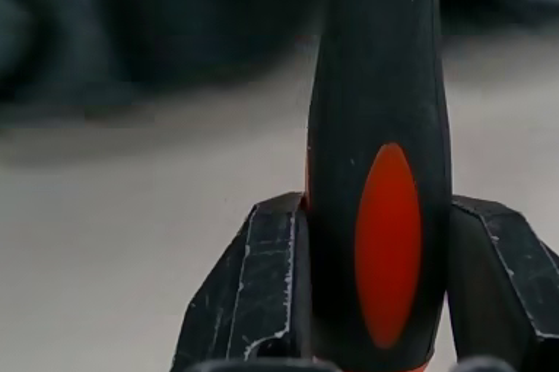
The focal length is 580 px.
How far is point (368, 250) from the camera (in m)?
0.094
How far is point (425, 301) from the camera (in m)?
0.098
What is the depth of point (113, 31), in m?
0.176
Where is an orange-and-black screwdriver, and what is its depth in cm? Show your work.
Pixel: (378, 169)
Edge pixels: (310, 117), (447, 121)
Size in pixels = √((447 - 310)² + (121 - 117)²) = 137 px
Real size ≈ 2.3 cm
Depth = focal length × real size / size in pixels = 580 × 2.3 / 137 = 9.7 cm
